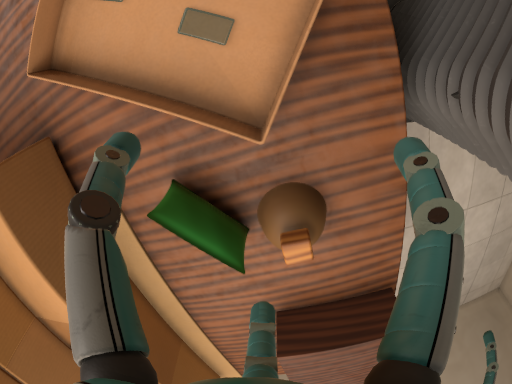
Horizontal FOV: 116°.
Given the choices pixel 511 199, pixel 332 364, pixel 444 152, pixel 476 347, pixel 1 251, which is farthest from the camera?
pixel 476 347

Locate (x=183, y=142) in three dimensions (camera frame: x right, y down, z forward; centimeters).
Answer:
(-13.9, -9.5, 46.8)

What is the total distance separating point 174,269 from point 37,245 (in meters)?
0.362

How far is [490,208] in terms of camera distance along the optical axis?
1.343 metres

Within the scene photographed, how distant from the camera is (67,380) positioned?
46.4 cm

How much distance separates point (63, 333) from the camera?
19.47 inches

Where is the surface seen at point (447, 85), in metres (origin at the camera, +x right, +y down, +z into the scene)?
(0.347, -0.193, 0.338)

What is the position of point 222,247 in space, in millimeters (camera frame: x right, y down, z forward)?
(-59, 97, 434)

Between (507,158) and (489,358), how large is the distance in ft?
1.035

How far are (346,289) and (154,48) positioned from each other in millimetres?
742

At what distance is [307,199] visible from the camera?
0.471 metres

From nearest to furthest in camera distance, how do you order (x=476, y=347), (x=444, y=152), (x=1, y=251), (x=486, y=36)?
1. (x=486, y=36)
2. (x=1, y=251)
3. (x=444, y=152)
4. (x=476, y=347)

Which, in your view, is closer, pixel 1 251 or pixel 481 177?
pixel 1 251

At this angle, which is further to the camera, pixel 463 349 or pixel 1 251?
pixel 463 349

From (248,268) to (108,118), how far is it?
47.9 centimetres

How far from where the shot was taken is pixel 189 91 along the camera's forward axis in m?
0.415

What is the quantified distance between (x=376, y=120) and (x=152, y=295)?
0.753 meters

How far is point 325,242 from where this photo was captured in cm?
57.1

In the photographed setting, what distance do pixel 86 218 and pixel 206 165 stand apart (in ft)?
1.423

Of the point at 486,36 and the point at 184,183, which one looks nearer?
the point at 486,36

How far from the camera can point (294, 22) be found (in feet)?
1.152

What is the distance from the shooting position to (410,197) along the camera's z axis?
83 mm

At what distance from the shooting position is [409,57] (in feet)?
1.562
